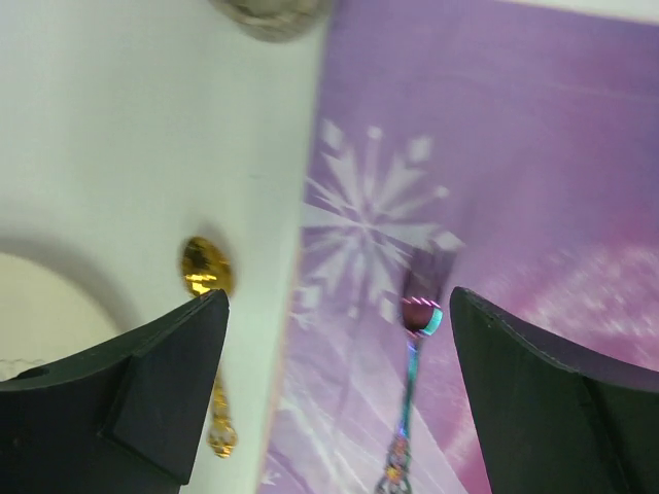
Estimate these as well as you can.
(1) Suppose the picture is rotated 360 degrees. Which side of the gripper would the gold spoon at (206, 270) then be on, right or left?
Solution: Left
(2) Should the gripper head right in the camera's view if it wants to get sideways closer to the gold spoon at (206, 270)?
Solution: No
